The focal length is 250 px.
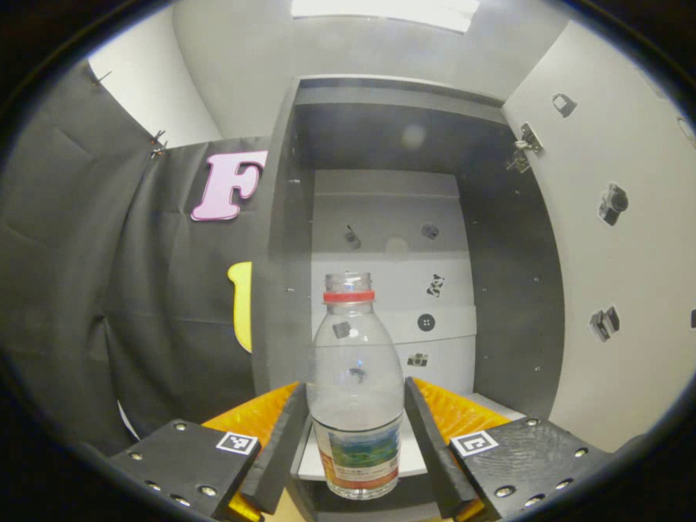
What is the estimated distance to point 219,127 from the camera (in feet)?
7.140

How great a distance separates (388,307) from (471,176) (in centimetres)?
40.6

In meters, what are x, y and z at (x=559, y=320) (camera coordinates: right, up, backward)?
(0.294, -0.098, -0.245)

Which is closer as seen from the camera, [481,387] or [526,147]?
[526,147]

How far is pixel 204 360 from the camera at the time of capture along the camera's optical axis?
1.967 ft

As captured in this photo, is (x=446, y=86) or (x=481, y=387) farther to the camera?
(x=481, y=387)

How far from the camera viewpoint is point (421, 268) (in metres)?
0.545

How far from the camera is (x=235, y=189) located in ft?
2.663

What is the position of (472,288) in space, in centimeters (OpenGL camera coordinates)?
(29.3, -7.4, -53.4)

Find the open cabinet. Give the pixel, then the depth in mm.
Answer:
(404, 208), 587 mm

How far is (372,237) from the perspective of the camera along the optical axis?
22.26 inches

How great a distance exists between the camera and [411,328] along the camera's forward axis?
19.97 inches

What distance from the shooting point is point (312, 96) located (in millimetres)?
328

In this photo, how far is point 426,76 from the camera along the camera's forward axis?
149.0 cm

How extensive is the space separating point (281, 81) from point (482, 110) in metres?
2.156

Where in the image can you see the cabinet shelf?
(417, 457)

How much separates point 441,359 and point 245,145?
1135mm

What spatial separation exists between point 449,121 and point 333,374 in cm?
47.2
